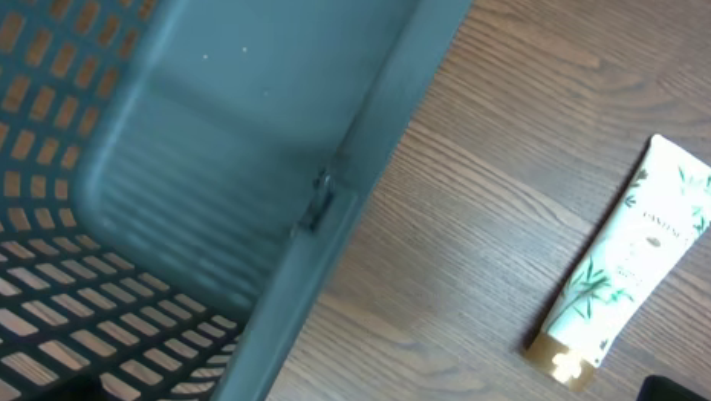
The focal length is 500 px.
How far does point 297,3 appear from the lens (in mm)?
457

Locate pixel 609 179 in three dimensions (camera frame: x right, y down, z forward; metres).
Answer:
(0.212, -0.017, 0.412)

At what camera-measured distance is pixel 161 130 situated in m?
0.466

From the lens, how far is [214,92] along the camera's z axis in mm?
462

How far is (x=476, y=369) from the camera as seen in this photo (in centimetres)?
41.3

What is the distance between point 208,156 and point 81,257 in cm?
13.5

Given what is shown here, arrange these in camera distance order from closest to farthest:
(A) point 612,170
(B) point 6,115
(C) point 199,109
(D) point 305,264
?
(D) point 305,264
(B) point 6,115
(A) point 612,170
(C) point 199,109

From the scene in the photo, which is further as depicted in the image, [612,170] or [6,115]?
[612,170]

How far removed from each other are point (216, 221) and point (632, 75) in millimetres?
380

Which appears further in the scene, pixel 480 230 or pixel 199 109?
pixel 199 109

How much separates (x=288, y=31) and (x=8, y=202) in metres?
0.270

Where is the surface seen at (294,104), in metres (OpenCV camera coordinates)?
(-0.054, -0.085, 0.450)

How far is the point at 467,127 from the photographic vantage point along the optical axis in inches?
16.98

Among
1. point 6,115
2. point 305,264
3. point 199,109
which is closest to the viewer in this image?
point 305,264

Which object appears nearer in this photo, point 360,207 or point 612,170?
point 360,207

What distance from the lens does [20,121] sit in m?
0.384

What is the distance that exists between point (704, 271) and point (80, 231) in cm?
54.1

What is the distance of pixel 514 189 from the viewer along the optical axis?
422 millimetres

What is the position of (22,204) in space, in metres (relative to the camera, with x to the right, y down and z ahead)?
(-0.272, 0.003, 0.407)

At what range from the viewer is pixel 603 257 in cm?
39.3

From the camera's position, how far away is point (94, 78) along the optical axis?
434mm

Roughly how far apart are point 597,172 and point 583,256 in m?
0.072

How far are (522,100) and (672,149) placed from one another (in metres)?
0.127
